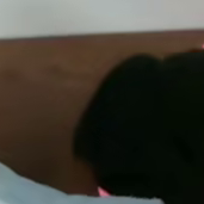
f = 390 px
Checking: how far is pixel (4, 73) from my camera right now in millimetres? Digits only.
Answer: 611
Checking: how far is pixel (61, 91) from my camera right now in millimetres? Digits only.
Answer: 609
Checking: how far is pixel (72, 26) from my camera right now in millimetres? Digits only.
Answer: 652
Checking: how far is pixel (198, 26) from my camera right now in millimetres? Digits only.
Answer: 717
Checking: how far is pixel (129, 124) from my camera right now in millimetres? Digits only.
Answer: 544
